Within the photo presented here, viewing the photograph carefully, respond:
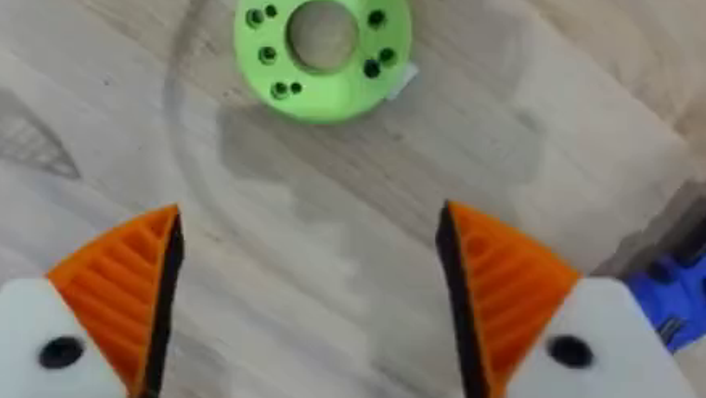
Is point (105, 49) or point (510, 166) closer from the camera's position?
point (105, 49)

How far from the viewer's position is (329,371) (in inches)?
15.79

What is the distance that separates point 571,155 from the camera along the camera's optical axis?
34.6 cm

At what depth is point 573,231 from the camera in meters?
0.365

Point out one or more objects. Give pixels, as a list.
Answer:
- ring (323, 28)

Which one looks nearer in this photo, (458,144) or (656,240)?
(458,144)

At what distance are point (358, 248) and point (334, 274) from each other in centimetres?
2.4

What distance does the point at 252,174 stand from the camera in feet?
1.127

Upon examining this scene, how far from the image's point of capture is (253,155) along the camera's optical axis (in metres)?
0.339

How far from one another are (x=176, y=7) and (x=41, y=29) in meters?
0.076

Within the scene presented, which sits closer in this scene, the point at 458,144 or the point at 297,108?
the point at 297,108

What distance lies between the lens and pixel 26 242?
357 millimetres

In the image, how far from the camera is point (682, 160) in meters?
0.350

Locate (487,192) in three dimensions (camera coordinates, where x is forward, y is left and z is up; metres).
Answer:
(0.353, -0.078, 0.004)

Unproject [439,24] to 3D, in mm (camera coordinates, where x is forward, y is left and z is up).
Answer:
(314, -45, 91)

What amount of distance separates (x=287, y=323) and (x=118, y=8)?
216mm

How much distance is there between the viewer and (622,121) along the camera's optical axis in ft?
1.113

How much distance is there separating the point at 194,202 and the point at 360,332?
0.452 ft
